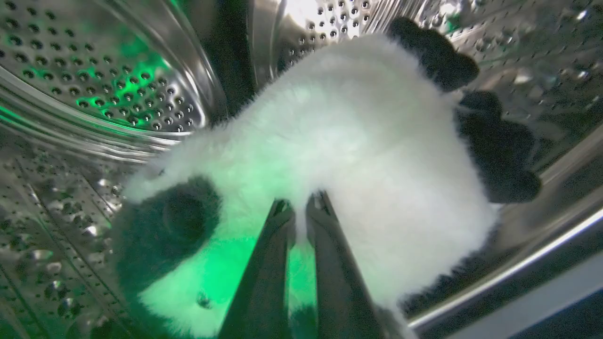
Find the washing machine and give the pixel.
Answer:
(94,60)

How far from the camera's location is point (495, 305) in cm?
9.0

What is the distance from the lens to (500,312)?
3.46 inches

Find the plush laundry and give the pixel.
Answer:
(367, 141)

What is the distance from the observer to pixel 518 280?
0.090 m

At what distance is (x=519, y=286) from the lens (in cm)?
8.9

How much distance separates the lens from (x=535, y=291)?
0.278 feet
